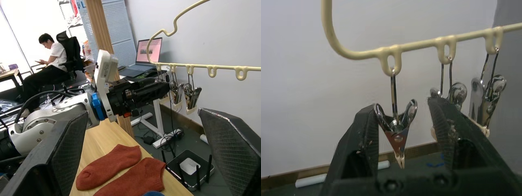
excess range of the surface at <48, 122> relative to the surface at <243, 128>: 17.5 centimetres
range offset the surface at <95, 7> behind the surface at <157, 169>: 9.2 centimetres
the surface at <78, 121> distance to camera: 8.9 centimetres
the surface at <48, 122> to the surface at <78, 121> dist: 18.7 centimetres
